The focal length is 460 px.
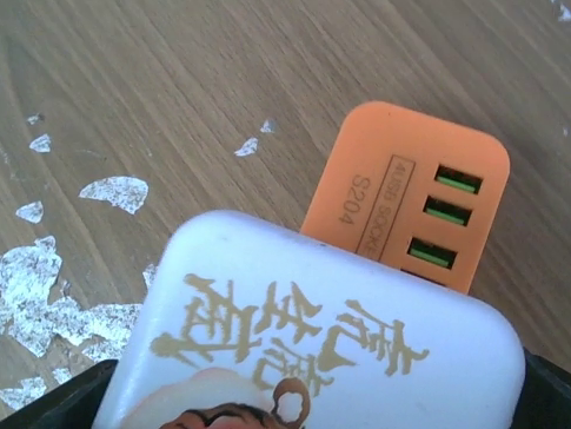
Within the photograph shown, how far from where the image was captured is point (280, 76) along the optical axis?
0.174 meters

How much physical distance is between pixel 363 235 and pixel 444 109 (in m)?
0.065

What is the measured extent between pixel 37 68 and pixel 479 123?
0.574 ft

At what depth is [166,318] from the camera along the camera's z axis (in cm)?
6.8

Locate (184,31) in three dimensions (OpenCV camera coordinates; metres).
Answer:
(-0.040, -0.072, 0.186)

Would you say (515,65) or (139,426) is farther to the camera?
(515,65)

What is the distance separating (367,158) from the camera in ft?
0.427

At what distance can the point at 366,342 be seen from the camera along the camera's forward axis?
63mm

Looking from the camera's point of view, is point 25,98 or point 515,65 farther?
point 25,98

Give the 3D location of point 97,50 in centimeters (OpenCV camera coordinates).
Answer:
(-7.5, -6.6, 19.2)

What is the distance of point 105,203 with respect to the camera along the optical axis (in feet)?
0.584

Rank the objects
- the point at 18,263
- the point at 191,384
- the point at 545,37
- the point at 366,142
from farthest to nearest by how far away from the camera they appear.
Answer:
1. the point at 18,263
2. the point at 545,37
3. the point at 366,142
4. the point at 191,384

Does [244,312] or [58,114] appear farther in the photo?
[58,114]

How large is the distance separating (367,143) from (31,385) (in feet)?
0.480

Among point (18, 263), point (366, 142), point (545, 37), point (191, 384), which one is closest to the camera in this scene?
point (191, 384)

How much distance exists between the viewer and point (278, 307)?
0.066 m

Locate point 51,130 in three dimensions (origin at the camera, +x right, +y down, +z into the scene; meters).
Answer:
(-0.092, -0.033, 0.189)

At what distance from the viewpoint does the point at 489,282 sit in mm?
146

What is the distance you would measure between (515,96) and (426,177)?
0.060m

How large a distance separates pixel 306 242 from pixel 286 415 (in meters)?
0.025

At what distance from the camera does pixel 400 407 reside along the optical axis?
0.201ft

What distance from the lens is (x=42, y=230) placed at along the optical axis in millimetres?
181

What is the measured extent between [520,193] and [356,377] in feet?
0.377
